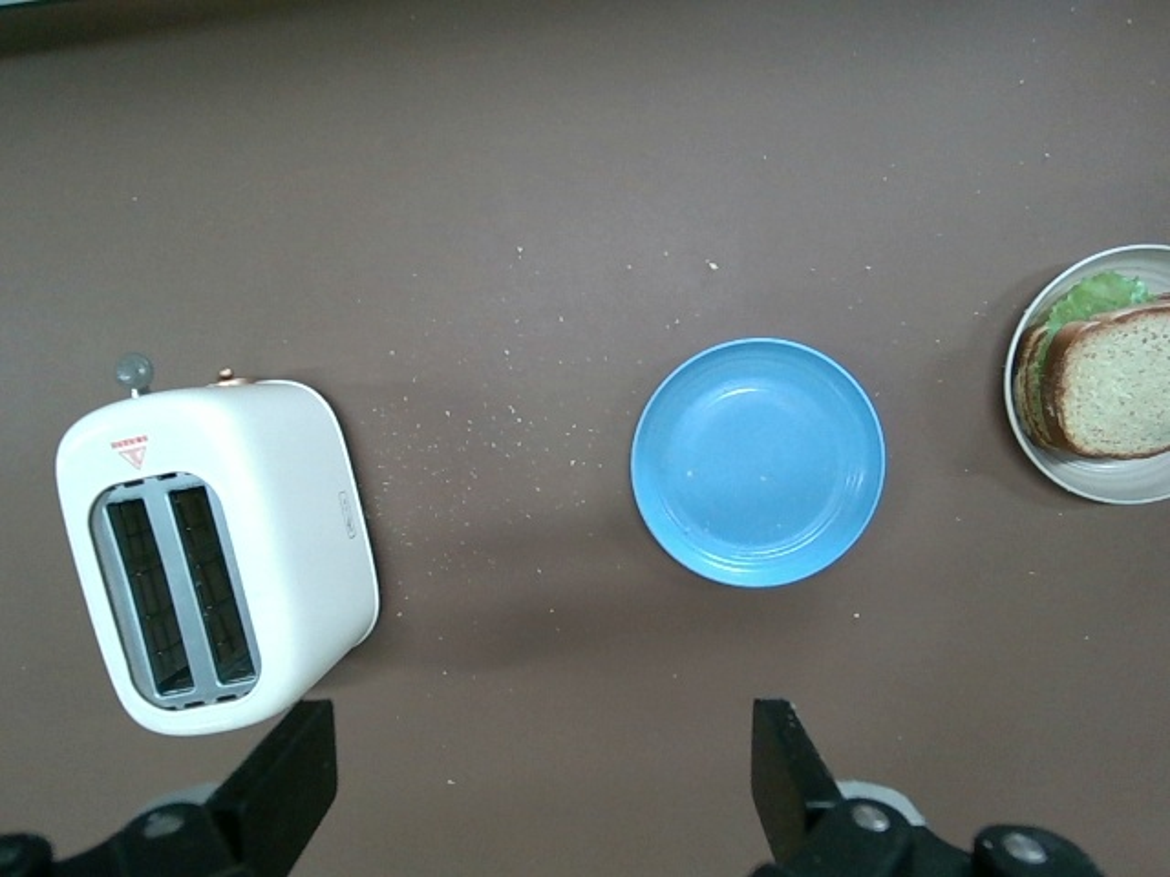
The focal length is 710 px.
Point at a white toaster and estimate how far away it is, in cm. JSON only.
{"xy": [212, 510], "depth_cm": 43.4}
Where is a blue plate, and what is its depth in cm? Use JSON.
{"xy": [757, 464], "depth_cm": 57.3}
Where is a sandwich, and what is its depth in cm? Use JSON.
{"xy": [1090, 379], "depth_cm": 50.0}
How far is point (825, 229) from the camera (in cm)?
55.8
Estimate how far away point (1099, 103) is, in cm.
54.0
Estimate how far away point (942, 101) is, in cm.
54.4
